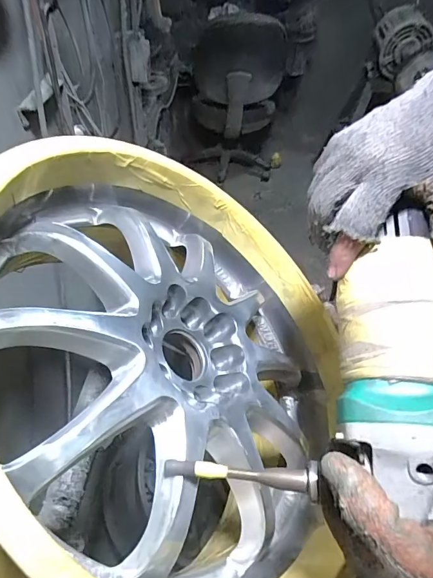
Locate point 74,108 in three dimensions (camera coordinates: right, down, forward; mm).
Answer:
(-274, -339, 743)

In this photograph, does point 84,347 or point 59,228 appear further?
point 59,228

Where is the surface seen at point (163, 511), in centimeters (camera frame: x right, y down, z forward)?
(-4.2, 17.8, 29.0)

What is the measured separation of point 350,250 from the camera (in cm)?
30.1

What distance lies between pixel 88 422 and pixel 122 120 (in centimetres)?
116.1

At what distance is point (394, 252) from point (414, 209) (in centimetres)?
3.7

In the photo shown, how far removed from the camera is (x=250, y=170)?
2090 mm

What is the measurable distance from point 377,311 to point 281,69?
1715mm

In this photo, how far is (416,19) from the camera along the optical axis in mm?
1612

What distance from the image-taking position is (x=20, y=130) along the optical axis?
636 millimetres

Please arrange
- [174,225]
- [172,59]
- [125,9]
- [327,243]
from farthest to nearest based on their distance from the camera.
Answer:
[172,59], [125,9], [174,225], [327,243]

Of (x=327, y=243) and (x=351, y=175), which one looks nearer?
(x=351, y=175)

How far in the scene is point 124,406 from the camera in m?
0.296

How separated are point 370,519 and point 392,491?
30mm

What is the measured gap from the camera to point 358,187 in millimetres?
302

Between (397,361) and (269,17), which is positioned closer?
(397,361)

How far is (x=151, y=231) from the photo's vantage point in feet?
1.422

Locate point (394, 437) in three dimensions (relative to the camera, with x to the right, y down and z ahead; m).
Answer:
(0.106, 0.091, 0.243)

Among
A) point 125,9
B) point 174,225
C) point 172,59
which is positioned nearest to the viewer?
point 174,225

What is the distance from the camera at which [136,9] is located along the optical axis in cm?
111.6

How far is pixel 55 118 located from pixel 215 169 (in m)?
1.447

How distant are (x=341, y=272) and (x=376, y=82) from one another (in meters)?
1.721

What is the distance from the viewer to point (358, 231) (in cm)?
29.6
